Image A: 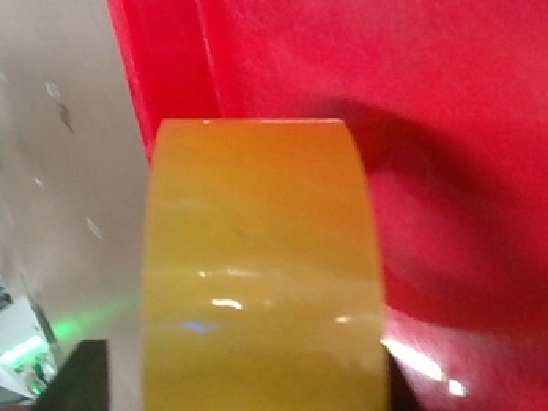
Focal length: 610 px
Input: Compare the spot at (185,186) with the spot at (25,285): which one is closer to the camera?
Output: spot at (185,186)
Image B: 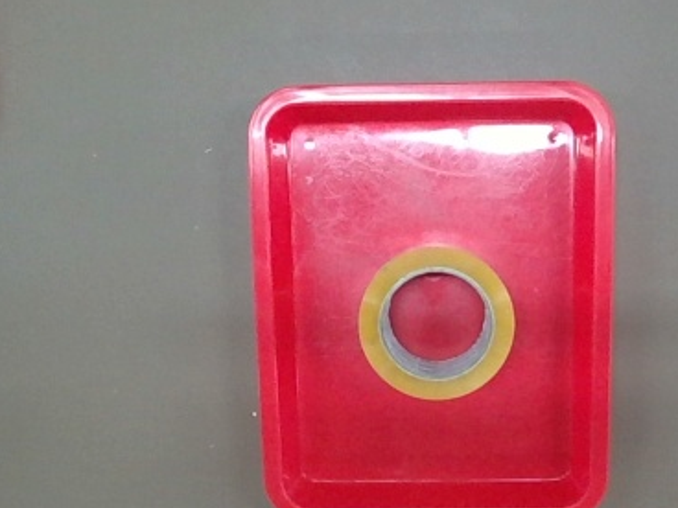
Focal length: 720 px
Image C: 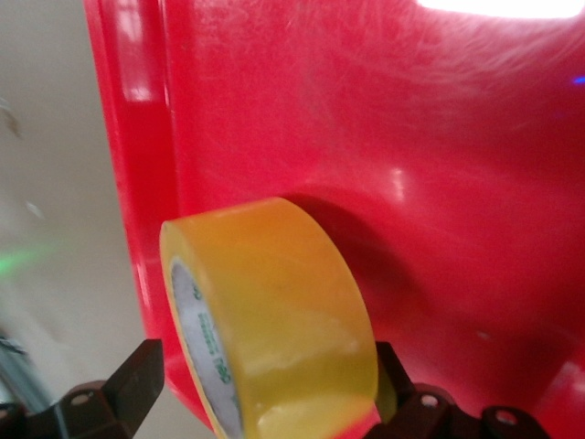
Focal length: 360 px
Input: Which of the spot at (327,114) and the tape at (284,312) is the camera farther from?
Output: spot at (327,114)
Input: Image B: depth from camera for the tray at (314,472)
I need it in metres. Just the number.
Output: 0.575
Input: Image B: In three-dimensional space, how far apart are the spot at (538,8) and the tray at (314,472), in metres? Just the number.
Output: 0.400
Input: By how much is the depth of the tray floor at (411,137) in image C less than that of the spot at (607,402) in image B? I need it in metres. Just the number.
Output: 0.386
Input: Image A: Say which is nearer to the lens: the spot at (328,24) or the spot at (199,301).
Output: spot at (199,301)
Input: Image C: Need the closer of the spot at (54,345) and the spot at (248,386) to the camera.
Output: spot at (248,386)
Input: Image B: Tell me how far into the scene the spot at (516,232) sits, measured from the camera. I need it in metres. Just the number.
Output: 0.538
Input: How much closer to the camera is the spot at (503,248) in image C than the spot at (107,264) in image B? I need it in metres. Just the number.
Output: 0.464
